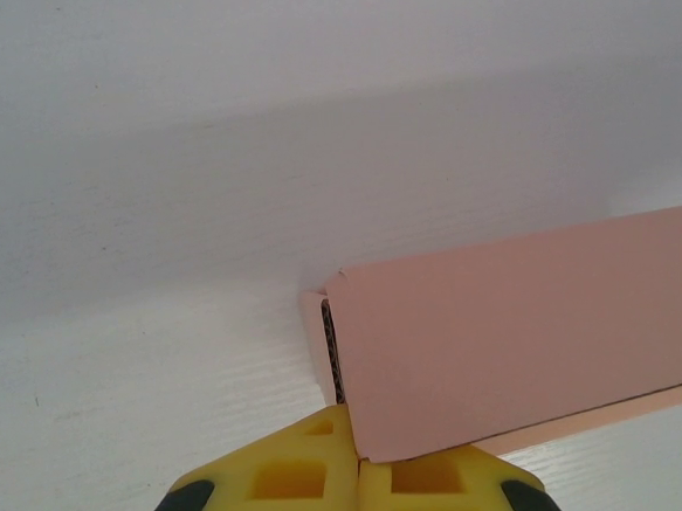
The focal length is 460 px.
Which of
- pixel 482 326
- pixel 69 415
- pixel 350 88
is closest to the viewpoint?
pixel 482 326

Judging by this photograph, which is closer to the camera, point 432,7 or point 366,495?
point 366,495

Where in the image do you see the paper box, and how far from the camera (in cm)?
[518, 333], 8.3 cm

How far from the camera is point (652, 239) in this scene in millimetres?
96

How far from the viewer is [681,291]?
91 millimetres

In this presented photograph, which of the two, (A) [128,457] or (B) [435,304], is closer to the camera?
(B) [435,304]

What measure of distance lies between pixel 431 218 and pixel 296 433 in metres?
0.143

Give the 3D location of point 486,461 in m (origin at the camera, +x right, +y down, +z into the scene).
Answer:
(0.022, 0.031, 0.067)

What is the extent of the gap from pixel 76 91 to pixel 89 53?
0.055ft

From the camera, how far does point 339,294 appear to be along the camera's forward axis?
0.278 ft

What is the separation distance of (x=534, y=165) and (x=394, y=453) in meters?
0.181

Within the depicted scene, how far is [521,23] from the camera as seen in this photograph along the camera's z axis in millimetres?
217

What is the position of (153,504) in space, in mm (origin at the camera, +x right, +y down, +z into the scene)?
(-74, 98, 177)

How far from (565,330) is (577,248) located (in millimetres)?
19

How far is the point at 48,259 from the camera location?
6.94 inches

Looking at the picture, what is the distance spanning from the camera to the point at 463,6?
0.213 meters

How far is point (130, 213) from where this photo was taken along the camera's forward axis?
18.2 cm

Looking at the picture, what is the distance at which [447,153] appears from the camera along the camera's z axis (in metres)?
0.207
